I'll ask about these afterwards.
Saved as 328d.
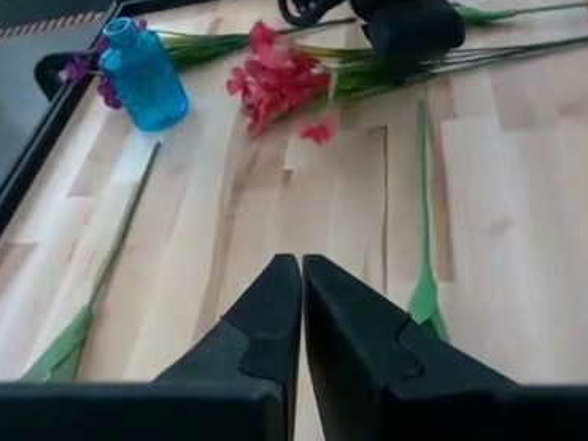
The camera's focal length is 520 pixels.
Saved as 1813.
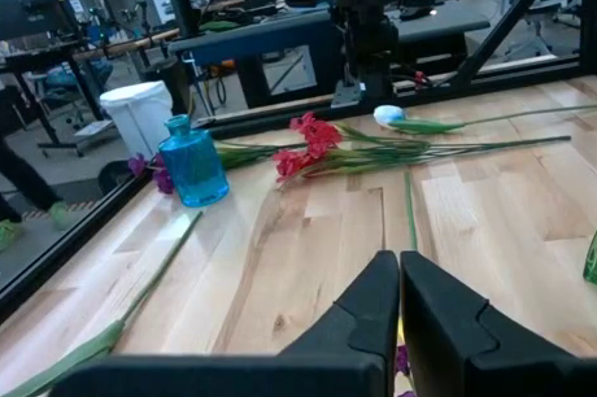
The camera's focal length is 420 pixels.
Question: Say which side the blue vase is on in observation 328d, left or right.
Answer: left

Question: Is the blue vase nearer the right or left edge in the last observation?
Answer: left

